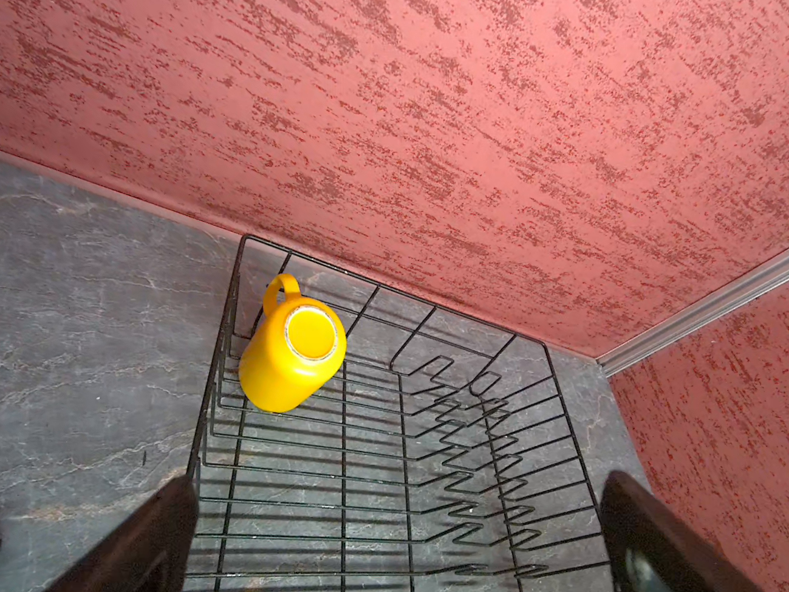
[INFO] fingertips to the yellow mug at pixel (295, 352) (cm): 28
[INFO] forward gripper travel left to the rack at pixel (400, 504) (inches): 9
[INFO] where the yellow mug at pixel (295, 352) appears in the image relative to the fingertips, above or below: above
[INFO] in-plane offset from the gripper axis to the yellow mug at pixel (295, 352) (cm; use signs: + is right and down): [-9, 14]
